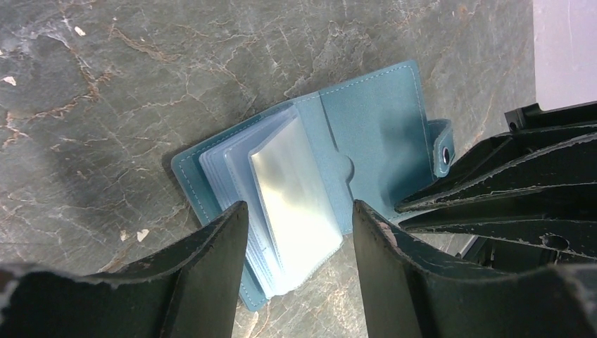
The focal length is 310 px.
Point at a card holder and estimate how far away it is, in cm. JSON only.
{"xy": [378, 147], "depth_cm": 18.9}
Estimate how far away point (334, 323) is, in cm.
23.7
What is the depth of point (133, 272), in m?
0.068
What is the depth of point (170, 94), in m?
0.148
